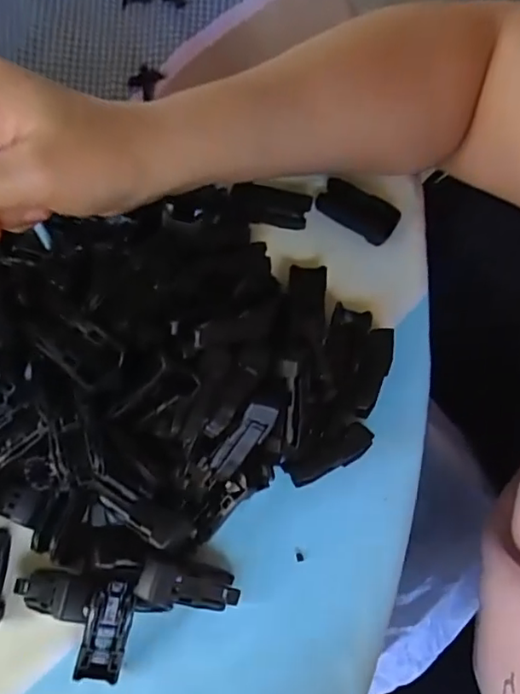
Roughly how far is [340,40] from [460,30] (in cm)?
6.3

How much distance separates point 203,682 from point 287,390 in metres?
0.151

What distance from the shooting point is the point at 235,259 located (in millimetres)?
313

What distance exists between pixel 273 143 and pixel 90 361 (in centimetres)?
15.0

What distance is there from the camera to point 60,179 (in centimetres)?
24.8

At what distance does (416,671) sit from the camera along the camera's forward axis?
404mm

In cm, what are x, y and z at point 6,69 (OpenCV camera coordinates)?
(-9.5, -10.2, 24.9)

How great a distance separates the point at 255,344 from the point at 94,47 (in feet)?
0.946

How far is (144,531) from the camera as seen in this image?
25.7cm

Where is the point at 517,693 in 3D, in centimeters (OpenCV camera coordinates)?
(11.2, 15.0, 21.9)

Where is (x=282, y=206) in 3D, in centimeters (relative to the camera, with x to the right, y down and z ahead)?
(1.5, -7.3, 33.9)

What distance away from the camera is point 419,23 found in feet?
1.052

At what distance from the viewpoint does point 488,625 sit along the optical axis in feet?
0.888

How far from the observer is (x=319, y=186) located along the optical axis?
35.7 centimetres

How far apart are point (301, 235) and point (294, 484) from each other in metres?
0.145

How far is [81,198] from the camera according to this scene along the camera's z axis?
26.0cm

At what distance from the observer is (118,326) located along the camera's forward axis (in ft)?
0.764
